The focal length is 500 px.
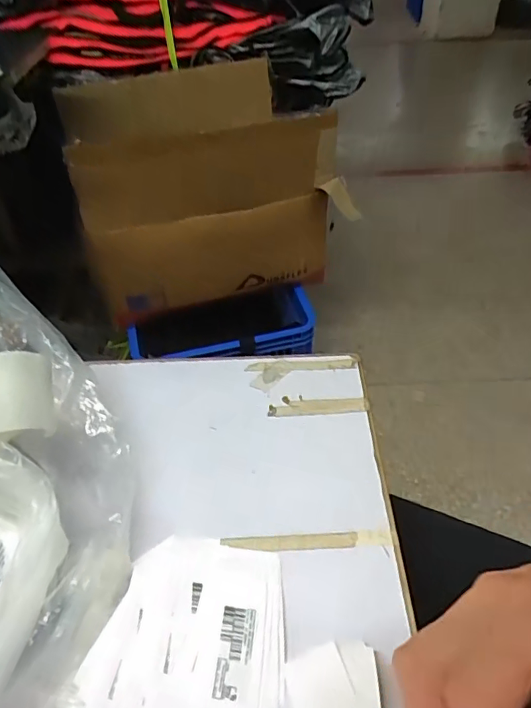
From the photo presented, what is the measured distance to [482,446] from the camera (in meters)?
1.241

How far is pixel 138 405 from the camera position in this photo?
1.289 feet

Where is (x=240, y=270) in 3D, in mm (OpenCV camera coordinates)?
(-55, -184, 1109)

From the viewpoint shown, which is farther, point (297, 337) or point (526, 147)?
point (526, 147)

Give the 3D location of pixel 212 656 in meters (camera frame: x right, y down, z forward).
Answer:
(-0.027, 0.157, 0.261)

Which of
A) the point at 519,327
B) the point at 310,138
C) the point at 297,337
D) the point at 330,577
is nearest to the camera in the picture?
the point at 330,577

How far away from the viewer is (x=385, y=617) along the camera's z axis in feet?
0.929

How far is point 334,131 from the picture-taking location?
0.961m

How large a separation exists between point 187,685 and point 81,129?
47.98 inches

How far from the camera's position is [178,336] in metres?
1.178

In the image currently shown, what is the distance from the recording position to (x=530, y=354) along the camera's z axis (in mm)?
1443

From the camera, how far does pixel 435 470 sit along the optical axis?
1.208 metres

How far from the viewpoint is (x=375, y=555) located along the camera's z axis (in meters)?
0.307

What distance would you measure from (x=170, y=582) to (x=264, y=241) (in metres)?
0.873

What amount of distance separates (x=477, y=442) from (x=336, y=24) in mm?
1055

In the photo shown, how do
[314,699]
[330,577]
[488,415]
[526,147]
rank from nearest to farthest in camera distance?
[314,699] < [330,577] < [488,415] < [526,147]

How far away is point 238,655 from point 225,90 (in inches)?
46.69

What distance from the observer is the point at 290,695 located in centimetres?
25.2

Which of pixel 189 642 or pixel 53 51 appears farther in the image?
pixel 53 51

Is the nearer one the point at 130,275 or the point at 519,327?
the point at 130,275

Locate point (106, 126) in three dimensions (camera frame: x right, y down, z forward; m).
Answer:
(-0.369, -0.528, 1.169)

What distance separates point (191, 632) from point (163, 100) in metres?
1.168

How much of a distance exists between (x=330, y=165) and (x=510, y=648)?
97.8 cm
